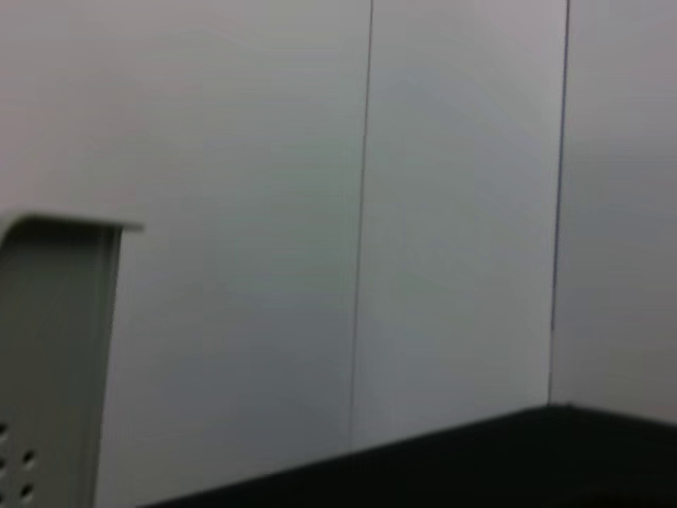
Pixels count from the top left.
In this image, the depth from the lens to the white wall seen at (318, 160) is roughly 56.9cm.
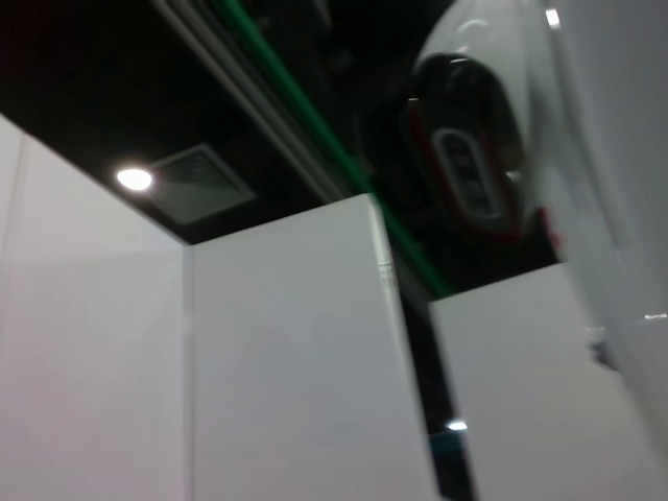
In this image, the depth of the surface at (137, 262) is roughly 111.6cm.
